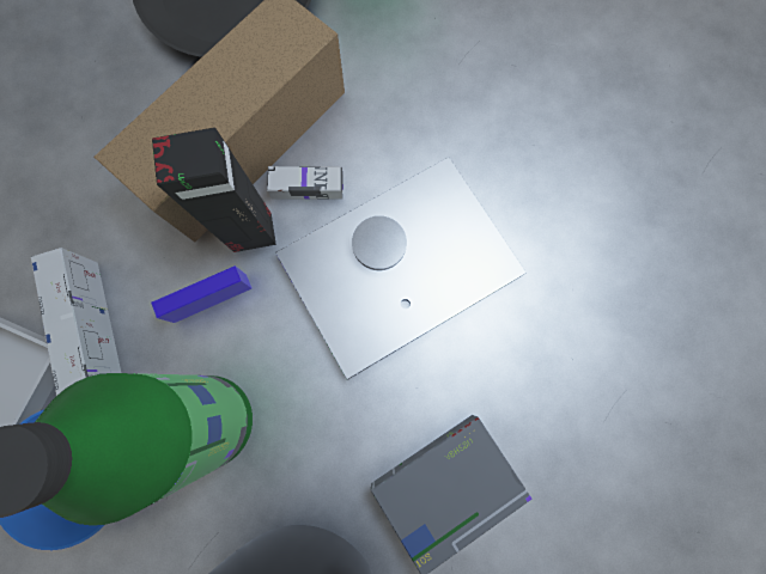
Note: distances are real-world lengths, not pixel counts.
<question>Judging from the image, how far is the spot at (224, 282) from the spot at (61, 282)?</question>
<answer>10.9 cm.</answer>
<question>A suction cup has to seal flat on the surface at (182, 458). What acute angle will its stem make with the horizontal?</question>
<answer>0°.</answer>
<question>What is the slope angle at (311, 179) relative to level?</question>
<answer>0°.</answer>
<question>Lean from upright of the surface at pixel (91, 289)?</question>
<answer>0°.</answer>
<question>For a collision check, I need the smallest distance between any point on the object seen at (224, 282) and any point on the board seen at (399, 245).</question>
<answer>2.9 cm.</answer>
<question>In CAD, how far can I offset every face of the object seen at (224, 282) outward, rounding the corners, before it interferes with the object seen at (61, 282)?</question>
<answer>4.5 cm.</answer>
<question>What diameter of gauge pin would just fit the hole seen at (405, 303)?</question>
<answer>0.8 cm.</answer>
